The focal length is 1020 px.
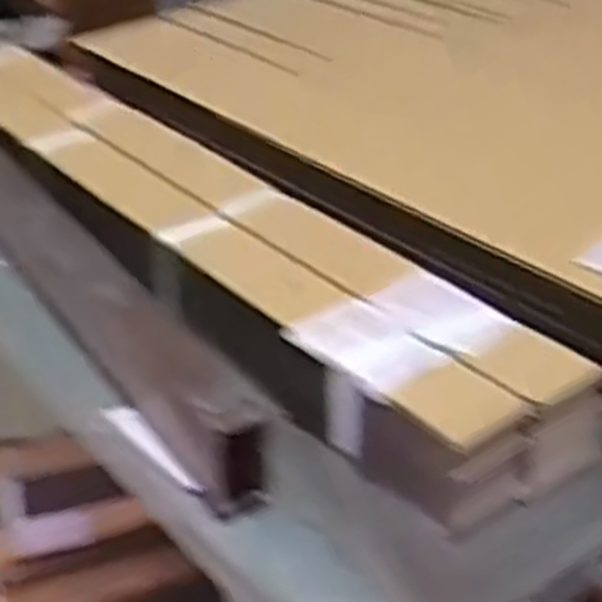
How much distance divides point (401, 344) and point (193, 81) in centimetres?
82.4

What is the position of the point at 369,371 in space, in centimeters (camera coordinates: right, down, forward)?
(4.9, 5.0, 72.9)

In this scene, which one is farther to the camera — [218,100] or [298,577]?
[218,100]

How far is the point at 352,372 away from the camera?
2.398 ft

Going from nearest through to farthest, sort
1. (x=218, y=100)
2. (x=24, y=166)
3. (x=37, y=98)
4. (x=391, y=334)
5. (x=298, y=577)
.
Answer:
(x=298, y=577), (x=391, y=334), (x=24, y=166), (x=37, y=98), (x=218, y=100)

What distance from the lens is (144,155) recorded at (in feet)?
3.539

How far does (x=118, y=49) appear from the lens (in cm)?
146.5

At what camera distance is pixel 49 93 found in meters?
1.266

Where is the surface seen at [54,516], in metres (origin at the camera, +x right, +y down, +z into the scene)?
(-0.360, 0.314, 1.460)

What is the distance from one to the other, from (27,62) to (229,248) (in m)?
0.599

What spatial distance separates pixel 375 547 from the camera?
2.290ft

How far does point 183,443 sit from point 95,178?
0.382 meters

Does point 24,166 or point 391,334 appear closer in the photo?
point 391,334

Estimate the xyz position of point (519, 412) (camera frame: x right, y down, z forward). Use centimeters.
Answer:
(14.9, 7.6, 69.7)

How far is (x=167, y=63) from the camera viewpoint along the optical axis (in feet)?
4.793

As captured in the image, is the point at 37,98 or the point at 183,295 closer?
the point at 183,295

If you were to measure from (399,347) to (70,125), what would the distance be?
596 millimetres

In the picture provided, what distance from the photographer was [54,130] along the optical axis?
116.6 cm

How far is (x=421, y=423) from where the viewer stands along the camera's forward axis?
0.679 meters

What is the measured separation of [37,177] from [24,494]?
0.595 metres

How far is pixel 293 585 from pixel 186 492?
0.119 metres

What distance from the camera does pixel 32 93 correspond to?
126.5 cm

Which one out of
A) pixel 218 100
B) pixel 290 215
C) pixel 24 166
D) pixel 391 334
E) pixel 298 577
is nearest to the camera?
pixel 298 577
